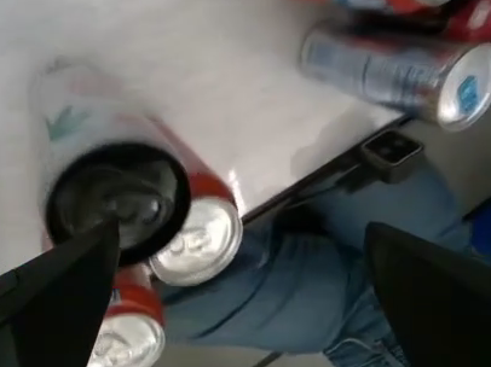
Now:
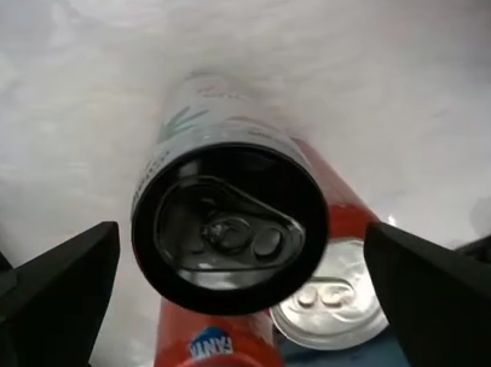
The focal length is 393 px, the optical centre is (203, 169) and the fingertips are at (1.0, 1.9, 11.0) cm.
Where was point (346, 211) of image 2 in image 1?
[199, 178]
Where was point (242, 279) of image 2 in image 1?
[133, 239]
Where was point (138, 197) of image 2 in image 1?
[48, 188]
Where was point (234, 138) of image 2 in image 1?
[120, 137]
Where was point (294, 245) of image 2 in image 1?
[167, 209]
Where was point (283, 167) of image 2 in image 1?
[157, 156]
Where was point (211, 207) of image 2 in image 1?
[107, 190]
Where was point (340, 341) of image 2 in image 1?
[203, 275]
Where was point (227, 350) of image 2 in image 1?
[117, 300]
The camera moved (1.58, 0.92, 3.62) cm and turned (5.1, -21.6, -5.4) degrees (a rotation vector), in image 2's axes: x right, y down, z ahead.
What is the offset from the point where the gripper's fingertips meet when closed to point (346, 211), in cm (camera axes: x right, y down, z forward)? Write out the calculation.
Same point in image 1: (199, 178)
Lens distortion: small
With the camera's turn undone = (199, 178) rotated by (-5.1, 21.6, 5.4) degrees = (352, 222)
Parallax in y = 222 - 211 = 11 px
Pixels from centre = 222 - 169 = 53 px
Depth = (focal length * move down - pixels from centre * move ahead) / parallax = (393 * 0.92 - 53 * 3.62) / 11 = (361.56 - 191.86) / 11 = 169.7 / 11 = 15.4 cm
Right of the camera = (x - centre x) * depth / focal length = (346 - 203) * 15.4 / 393 = 5.6 cm
Down from the camera = (y - centre y) * depth / focal length = (211 - 169) * 15.4 / 393 = 1.6 cm
From the fingertips = (right, down, depth) - fingertips = (5.6, 1.6, 15.4) - (1.0, 1.9, 11.0) = (4.6, -0.3, 4.4) cm
Would the fingertips close on that exact spot? no
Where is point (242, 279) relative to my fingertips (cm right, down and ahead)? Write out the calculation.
Same point in image 1: (133, 239)
Lens distortion: small
With the camera's turn undone = (133, 239) rotated by (-5.1, 21.6, 5.4) degrees = (275, 276)
Parallax in x = 275 - 242 = 33 px
Pixels from centre = 275 - 203 = 72 px
Depth = (focal length * move right - pixels from centre * move ahead) / parallax = (393 * 1.58 - 72 * 3.62) / 33 = (620.94 - 260.64) / 33 = 360.3 / 33 = 10.9 cm
Right of the camera = (x - centre x) * depth / focal length = (242 - 203) * 10.9 / 393 = 1.1 cm
Down from the camera = (y - centre y) * depth / focal length = (279 - 169) * 10.9 / 393 = 3.1 cm
From the fingertips = (right, down, depth) - fingertips = (1.1, 3.1, 10.9) - (1.0, 1.9, 11.0) = (0.1, 1.2, -0.1) cm
Would the fingertips close on that exact spot? maybe
